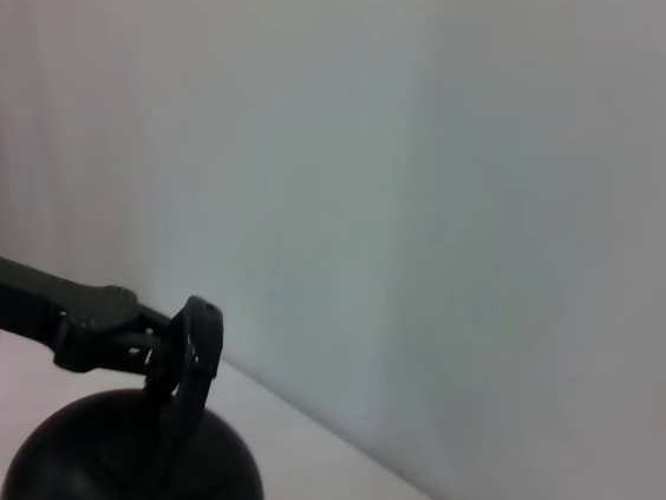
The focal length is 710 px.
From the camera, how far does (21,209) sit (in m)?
1.172

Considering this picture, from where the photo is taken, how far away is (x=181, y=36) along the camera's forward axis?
715 millimetres

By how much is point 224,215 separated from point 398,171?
24.4 cm

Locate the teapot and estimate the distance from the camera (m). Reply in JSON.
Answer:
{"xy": [126, 473], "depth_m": 0.354}

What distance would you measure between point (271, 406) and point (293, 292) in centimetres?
10.6

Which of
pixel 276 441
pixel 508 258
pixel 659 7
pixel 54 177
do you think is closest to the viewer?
pixel 659 7

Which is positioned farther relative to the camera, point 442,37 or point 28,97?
point 28,97

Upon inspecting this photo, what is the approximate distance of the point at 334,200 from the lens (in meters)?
0.564

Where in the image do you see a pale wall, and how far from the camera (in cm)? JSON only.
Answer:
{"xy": [468, 212], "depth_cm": 46.0}

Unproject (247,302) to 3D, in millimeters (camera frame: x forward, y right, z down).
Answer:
(681, -81, 49)

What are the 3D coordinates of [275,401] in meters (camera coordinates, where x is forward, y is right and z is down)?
(0.649, -0.052, 0.137)

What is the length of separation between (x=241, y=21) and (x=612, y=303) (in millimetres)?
408

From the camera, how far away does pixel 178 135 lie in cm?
74.6

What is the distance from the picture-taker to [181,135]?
741mm

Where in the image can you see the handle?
(178, 419)

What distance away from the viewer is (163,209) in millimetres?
792

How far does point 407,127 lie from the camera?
0.493 m

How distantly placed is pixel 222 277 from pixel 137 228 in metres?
0.188

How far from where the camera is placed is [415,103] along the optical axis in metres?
0.486

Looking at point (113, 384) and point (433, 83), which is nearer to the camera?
point (433, 83)
